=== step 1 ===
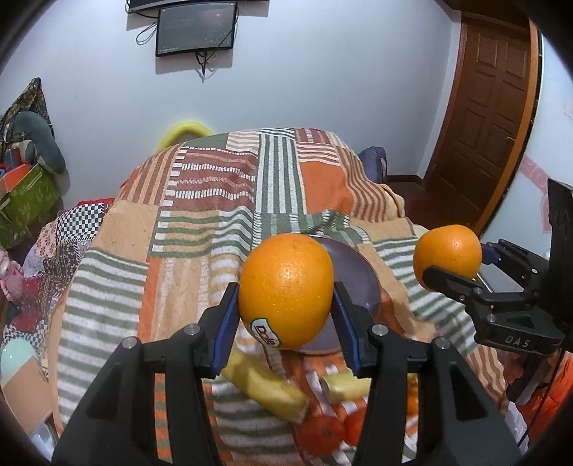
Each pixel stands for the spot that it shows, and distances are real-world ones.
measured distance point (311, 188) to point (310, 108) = 1.01 metres
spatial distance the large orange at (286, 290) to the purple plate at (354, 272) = 0.25 metres
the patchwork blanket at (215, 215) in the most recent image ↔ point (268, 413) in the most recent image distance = 0.33 metres
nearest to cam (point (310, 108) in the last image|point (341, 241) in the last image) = point (341, 241) in the last image
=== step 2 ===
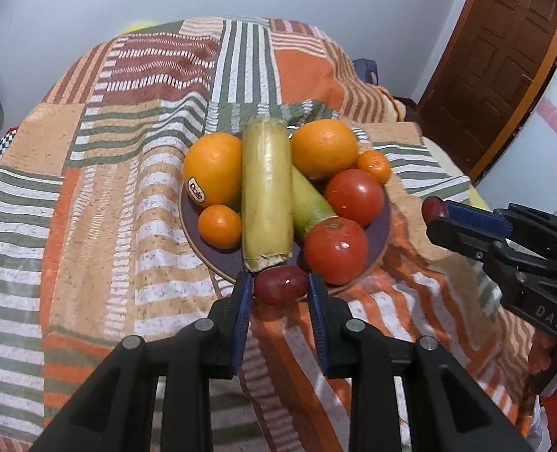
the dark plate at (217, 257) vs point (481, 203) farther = point (481, 203)
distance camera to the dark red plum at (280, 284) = 0.11 metres
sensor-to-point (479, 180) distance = 0.99 metres
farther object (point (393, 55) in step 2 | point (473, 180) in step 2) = point (393, 55) in step 2
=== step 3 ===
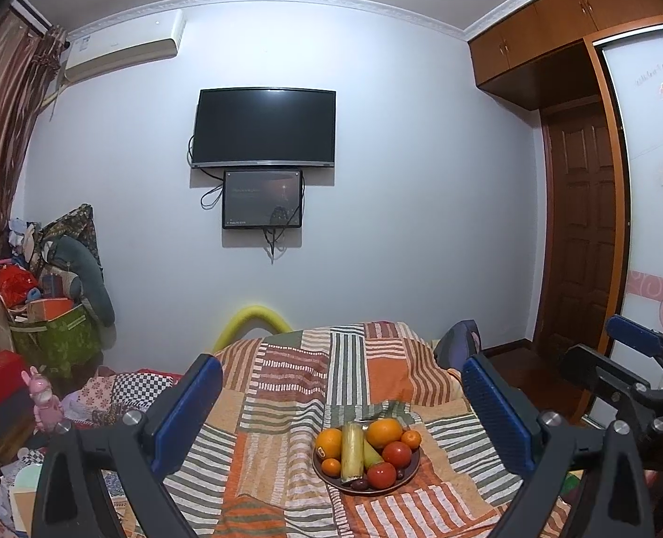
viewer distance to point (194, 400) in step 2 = 0.05 metres
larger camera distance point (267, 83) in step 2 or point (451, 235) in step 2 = point (267, 83) in step 2
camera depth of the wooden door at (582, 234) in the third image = 1.48 metres
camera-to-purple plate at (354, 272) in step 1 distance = 0.32 metres
